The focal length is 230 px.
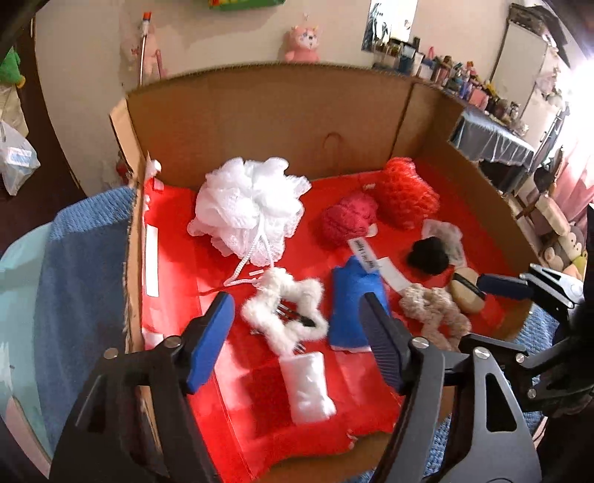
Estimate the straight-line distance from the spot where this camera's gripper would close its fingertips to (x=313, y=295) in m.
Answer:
0.040

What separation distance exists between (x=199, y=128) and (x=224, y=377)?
0.624 feet

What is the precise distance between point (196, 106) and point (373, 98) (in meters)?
0.169

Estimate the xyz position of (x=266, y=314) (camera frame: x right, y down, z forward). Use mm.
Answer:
(-19, 53, 152)

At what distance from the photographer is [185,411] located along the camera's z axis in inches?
1.71

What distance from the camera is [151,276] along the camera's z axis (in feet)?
0.444

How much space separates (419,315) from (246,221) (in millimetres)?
157

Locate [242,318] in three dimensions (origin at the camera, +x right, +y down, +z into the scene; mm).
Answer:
(-35, 55, 147)

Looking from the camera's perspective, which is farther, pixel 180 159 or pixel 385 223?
pixel 385 223

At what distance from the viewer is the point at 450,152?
0.780ft

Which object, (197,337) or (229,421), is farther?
(229,421)

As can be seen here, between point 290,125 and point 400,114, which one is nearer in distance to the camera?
point 290,125

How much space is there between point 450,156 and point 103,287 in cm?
42.8

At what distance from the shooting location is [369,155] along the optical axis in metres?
0.260

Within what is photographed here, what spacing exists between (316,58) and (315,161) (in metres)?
0.976

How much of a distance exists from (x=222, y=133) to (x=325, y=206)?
5.01 inches

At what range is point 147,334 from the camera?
106 millimetres

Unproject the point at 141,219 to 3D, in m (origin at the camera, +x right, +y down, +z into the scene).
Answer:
(-0.110, -0.013, 0.138)

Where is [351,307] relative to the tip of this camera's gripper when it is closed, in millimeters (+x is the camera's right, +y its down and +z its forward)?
(42, 17, 31)

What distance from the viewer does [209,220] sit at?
0.520ft

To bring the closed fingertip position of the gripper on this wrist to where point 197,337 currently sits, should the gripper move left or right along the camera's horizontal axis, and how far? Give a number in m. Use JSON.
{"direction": "left", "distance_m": 0.037}

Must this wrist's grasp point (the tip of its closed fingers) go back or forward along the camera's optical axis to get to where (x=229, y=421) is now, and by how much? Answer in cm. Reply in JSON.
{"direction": "back", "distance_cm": 2.4}

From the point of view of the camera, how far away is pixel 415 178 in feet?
0.684

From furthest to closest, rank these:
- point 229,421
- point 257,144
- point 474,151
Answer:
point 474,151
point 257,144
point 229,421

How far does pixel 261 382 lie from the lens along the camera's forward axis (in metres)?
0.136

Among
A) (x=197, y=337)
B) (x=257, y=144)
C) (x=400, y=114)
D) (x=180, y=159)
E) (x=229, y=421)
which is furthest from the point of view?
(x=400, y=114)

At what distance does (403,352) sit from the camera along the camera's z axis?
6.8 cm
